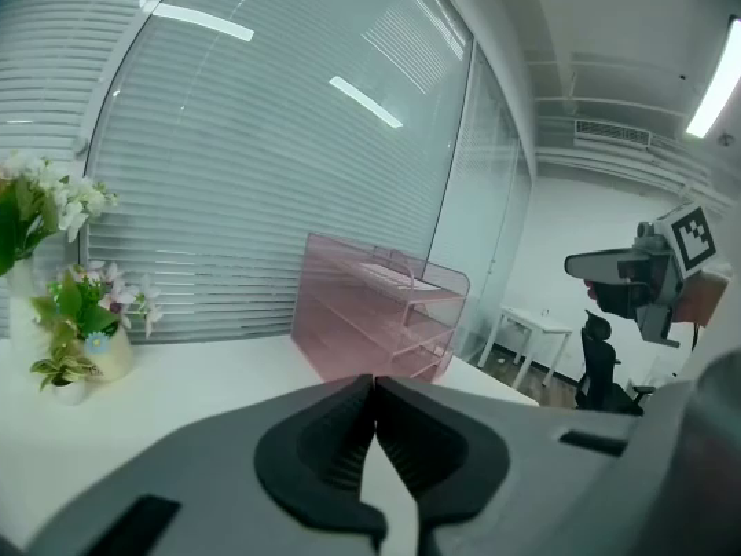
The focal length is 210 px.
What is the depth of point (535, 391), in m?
1.90
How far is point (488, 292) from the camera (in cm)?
205.7
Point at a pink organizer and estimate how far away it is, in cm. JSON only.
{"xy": [377, 311], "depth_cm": 32.3}
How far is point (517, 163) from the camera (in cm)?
178.2
